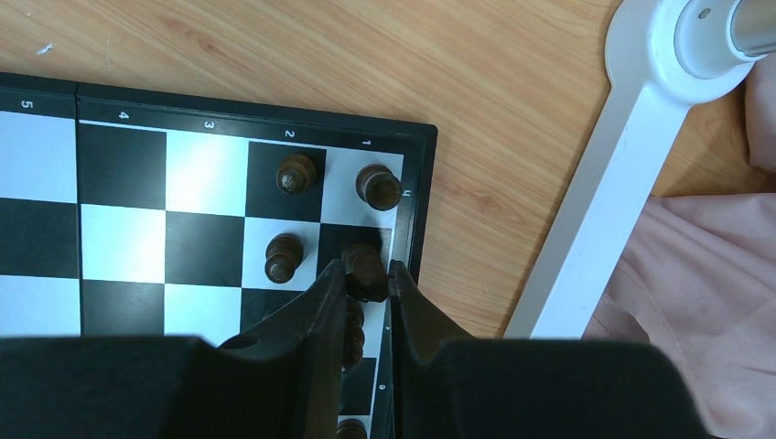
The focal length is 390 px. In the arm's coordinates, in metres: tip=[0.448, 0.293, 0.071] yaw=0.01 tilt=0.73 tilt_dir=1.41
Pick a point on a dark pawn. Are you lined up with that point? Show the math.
Dark pawn: at (284, 249)
Spot straight below the gripper: (368, 268)
Error right in the image ≈ -0.032 m
Error up in the image ≈ 0.005 m
Image right, in the arm's axes = (cos(yaw), sin(yaw)) = (cos(0.01), sin(0.01)) = (1.000, 0.010)
Image up, in the arm's axes = (-sin(yaw), cos(yaw)) = (-0.010, 1.000)
Move = error right · image right + error up · image up = -0.032 · (1.000, 0.010) + 0.005 · (-0.010, 1.000) = (-0.032, 0.005) m
Goal = tip + move = (0.448, 0.293) + (-0.032, 0.005) = (0.416, 0.298) m
Distance to move = √((-0.032)² + 0.005²) = 0.032 m
Lined up (within 0.02 m)? 0.032 ≥ 0.02, so no
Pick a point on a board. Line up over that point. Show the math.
Board: at (146, 209)
Spot straight below the gripper: (368, 268)
Error right in the image ≈ -0.087 m
Error up in the image ≈ 0.021 m
Image right, in the arm's axes = (cos(yaw), sin(yaw)) = (cos(0.01), sin(0.01)) = (1.000, 0.010)
Image up, in the arm's axes = (-sin(yaw), cos(yaw)) = (-0.010, 1.000)
Move = error right · image right + error up · image up = -0.087 · (1.000, 0.010) + 0.021 · (-0.010, 1.000) = (-0.087, 0.020) m
Goal = tip + move = (0.448, 0.293) + (-0.087, 0.020) = (0.361, 0.313) m
Distance to move = √((-0.087)² + 0.020²) = 0.089 m
Already lined up (within 0.02 m)? 0.089 ≥ 0.02, so no
